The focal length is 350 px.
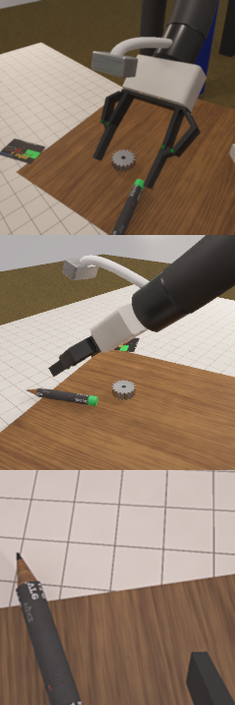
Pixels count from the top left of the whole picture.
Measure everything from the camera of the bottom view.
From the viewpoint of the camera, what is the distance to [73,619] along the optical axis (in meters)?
0.236

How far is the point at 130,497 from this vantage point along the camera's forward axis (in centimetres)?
26.6

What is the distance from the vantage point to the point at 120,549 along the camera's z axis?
25.2 cm

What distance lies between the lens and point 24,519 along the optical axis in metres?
0.260

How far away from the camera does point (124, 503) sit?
264 millimetres

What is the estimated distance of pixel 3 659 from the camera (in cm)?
22.7

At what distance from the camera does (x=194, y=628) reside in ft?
0.770
